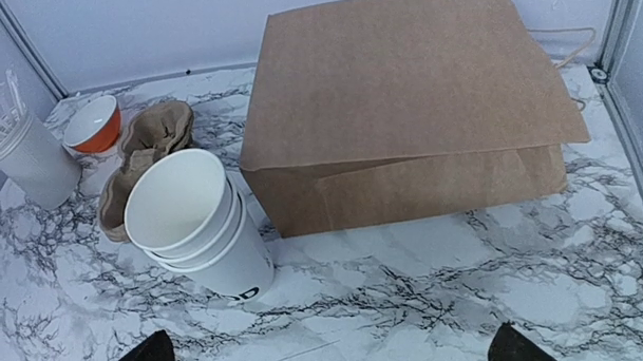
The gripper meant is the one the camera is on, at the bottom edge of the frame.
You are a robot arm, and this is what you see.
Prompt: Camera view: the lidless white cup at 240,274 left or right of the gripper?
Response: left

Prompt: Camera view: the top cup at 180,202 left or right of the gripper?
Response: left

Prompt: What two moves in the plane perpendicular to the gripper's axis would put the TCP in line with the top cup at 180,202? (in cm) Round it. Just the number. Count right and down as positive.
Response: -13, 7

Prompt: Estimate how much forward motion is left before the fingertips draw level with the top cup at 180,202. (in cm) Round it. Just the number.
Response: 20

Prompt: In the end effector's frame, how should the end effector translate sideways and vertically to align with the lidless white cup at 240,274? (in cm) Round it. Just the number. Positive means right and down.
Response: -7, 11

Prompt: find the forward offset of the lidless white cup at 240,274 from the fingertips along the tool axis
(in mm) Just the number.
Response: 156

